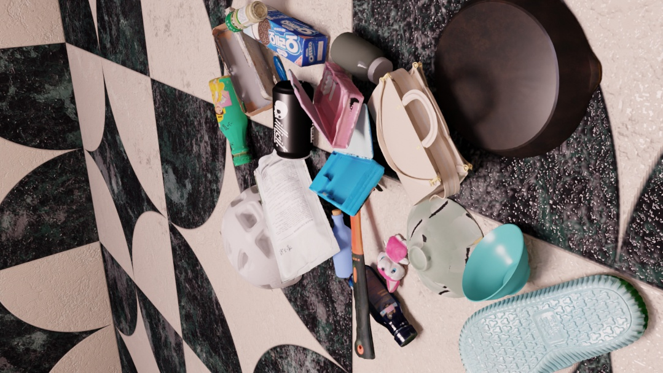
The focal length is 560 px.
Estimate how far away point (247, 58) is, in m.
1.162
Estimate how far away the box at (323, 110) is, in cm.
92.3
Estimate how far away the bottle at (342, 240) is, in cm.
109.9
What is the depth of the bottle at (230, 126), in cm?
133.1
